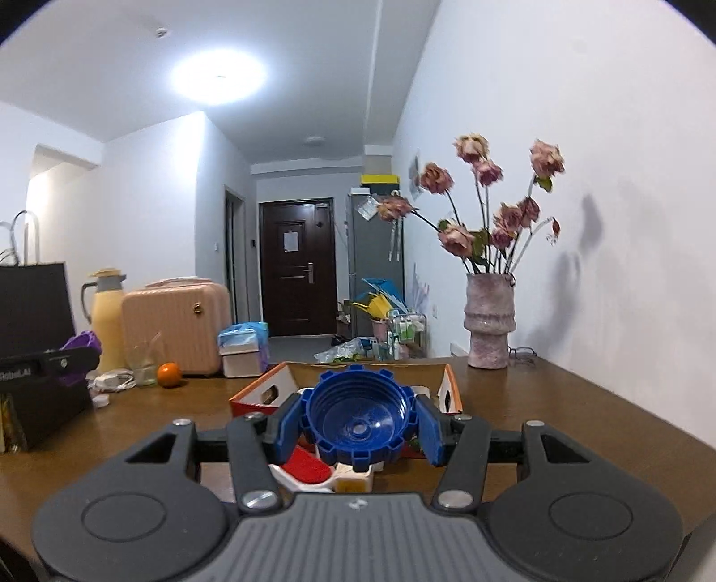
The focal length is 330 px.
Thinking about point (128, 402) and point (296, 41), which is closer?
point (128, 402)

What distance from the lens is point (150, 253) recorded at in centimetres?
273.0

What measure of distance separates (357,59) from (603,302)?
2.574 meters

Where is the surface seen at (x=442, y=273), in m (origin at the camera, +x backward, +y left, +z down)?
(-1.983, -0.502, -0.304)

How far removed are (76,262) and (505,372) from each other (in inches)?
159.52

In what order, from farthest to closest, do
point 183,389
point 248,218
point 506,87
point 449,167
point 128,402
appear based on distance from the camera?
point 248,218
point 449,167
point 506,87
point 183,389
point 128,402

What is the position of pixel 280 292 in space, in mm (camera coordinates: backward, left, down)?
(-5113, 1245, -478)

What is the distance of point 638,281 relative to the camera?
47.1 cm

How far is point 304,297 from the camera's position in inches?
203.01

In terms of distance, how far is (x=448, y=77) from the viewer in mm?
1381

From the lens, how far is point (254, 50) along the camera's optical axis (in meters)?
1.765

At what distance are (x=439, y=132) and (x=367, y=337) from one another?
81.27 inches

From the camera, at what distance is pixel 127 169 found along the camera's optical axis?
2.592 m

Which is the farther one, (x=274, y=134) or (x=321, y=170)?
(x=321, y=170)

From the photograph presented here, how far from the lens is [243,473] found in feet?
0.213

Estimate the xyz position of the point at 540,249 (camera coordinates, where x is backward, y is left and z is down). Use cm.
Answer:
(-85.0, -52.4, -21.3)

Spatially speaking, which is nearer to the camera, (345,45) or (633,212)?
(633,212)

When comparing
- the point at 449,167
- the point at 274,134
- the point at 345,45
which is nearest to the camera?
the point at 449,167

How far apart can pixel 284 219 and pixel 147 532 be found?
5.316 metres

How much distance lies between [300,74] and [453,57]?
158.6cm

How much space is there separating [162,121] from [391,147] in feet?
8.843

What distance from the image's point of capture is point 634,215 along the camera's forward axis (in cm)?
45.7

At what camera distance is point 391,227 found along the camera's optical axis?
10.870 ft
